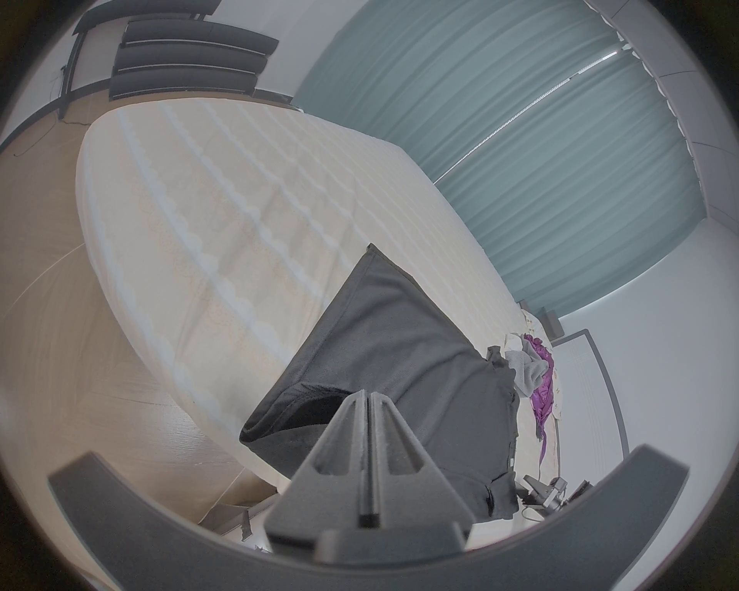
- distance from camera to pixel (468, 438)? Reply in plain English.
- Along the camera's viewing axis, pixel (468, 438) is 27.0 centimetres out.
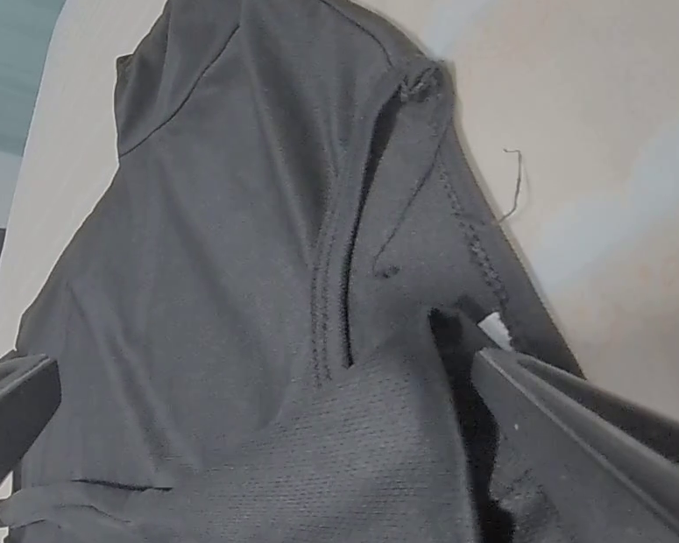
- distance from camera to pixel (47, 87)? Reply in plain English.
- Along the camera's viewing axis, pixel (47, 87) is 85.8 centimetres out.
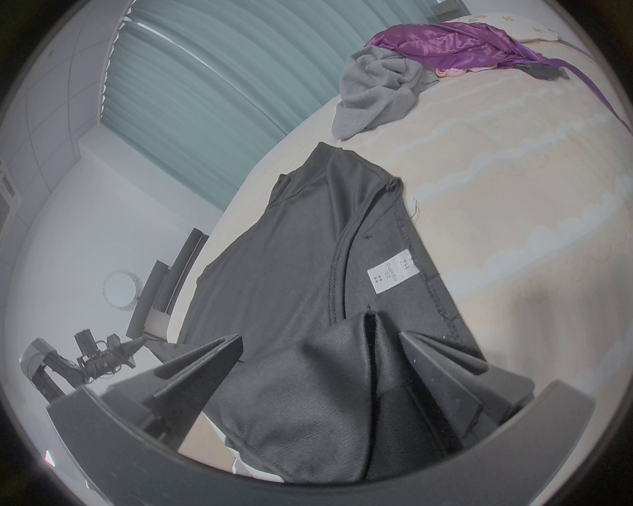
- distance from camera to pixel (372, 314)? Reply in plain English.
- Along the camera's viewing axis, pixel (372, 314) is 9.4 centimetres out.
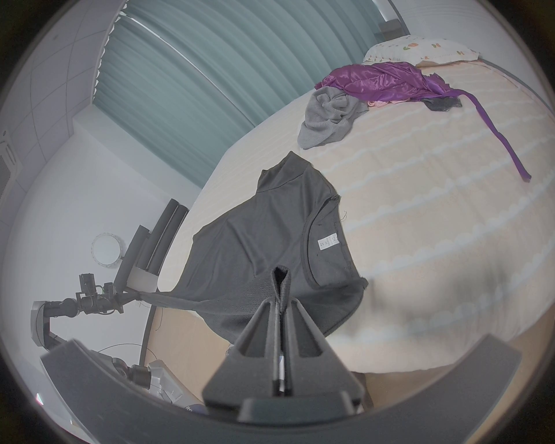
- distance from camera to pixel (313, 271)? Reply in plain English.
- Along the camera's viewing axis, pixel (313, 271) is 20.4 centimetres out.
